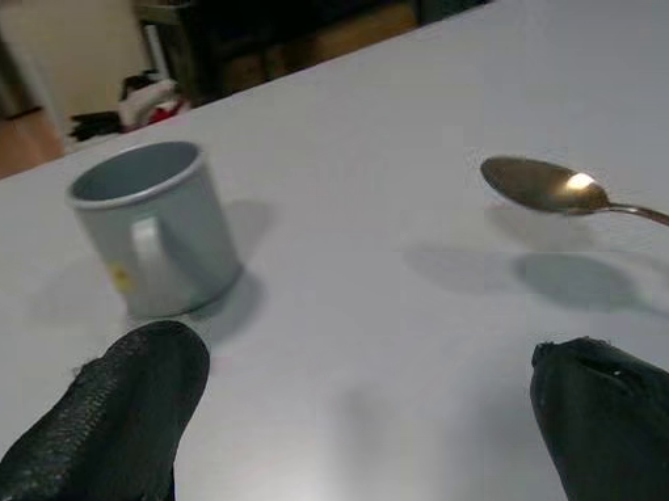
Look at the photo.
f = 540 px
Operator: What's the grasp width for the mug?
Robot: About 7.4 centimeters
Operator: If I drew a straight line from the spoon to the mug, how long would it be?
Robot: About 19.5 centimeters
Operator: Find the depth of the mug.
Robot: About 27.3 centimeters
